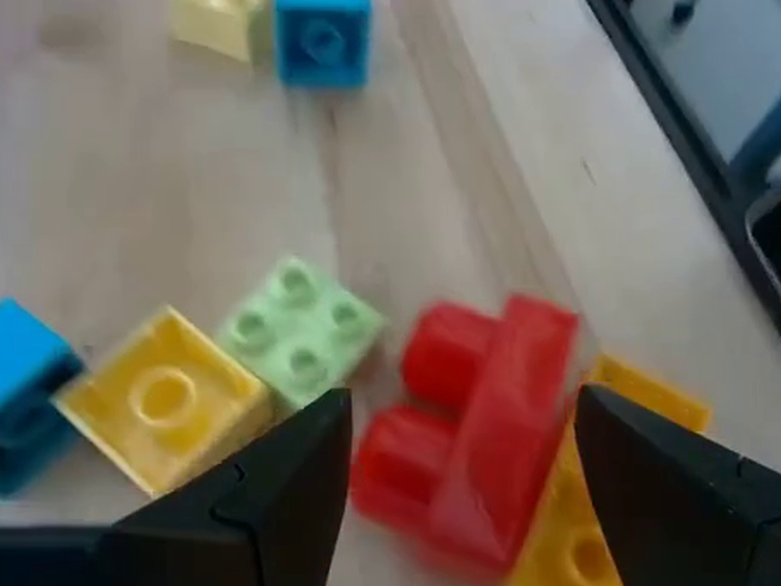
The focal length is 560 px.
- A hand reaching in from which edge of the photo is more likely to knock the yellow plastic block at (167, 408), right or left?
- Left
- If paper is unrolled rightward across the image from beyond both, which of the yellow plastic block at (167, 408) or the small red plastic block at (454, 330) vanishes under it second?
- The small red plastic block
